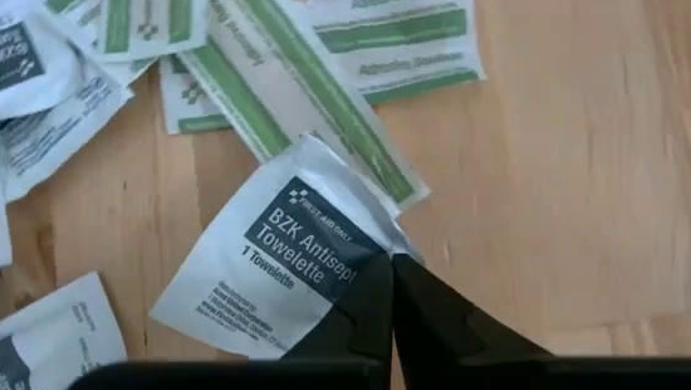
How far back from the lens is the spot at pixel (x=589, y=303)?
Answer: 9.6 centimeters
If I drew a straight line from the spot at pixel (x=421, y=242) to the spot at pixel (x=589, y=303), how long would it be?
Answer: 4.4 centimeters
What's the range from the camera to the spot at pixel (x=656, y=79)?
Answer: 9.4 centimeters
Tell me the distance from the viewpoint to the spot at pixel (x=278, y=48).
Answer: 9.2 centimeters
